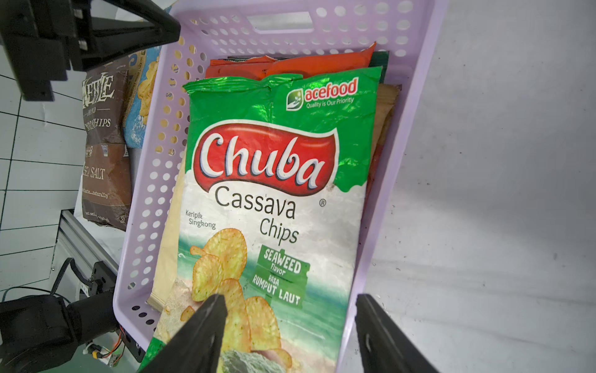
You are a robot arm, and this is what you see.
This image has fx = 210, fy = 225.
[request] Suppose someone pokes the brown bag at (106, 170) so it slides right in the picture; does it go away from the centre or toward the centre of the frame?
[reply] toward the centre
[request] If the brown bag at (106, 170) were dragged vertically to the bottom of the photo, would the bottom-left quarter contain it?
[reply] yes
